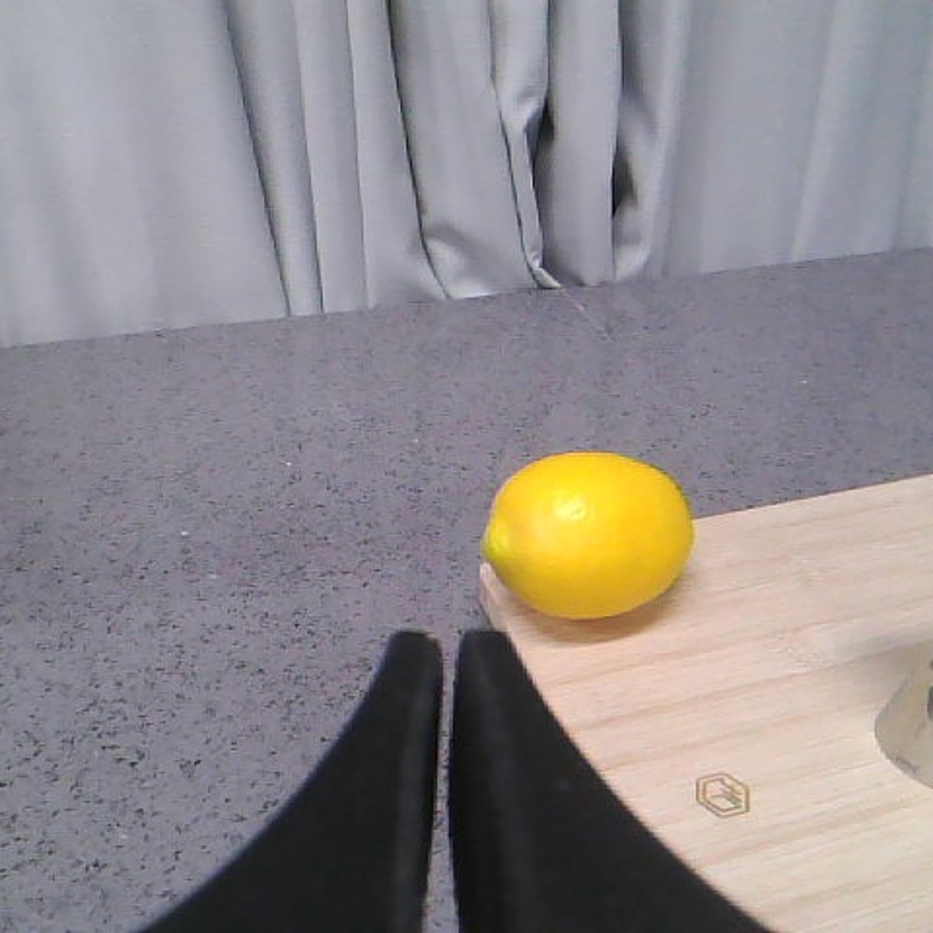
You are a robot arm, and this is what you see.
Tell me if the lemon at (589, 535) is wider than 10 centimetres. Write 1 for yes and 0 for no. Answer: 0
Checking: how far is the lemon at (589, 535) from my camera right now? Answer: 0.34 metres
